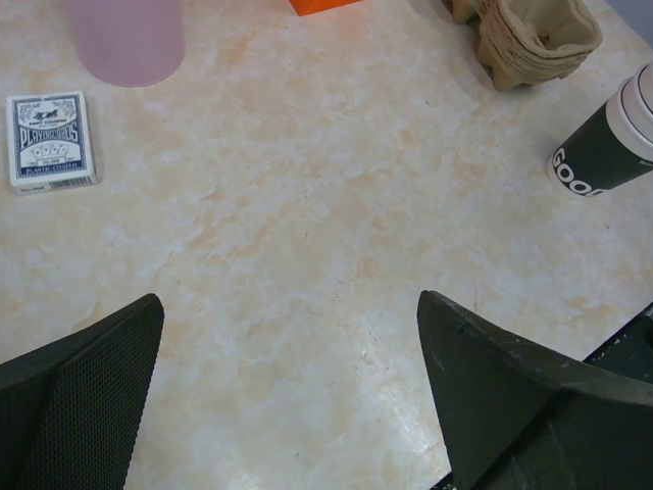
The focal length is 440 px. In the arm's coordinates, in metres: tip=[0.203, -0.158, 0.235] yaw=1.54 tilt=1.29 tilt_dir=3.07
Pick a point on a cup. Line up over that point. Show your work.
Cup: pixel (128, 31)
Going straight down, the gripper lands at: (244, 382)
Gap right in the image ~ -0.120 m
Gap up in the image ~ 0.279 m
Image right, in the arm's axes = (cos(yaw), sin(yaw)) = (cos(1.54), sin(1.54)) = (0.031, 1.000)
Image up, in the arm's axes = (-sin(yaw), cos(yaw)) = (-1.000, 0.031)
Move = gap right * image right + gap up * image up = -0.120 * (0.031, 1.000) + 0.279 * (-1.000, 0.031) = (-0.283, -0.111) m
New position = tip + move = (0.203, -0.158) + (-0.283, -0.111) = (-0.080, -0.269) m
Length of the move = sqrt((-0.283)**2 + (-0.111)**2) = 0.304 m
Lined up already (within 0.02 m)? 0.304 >= 0.02, so no
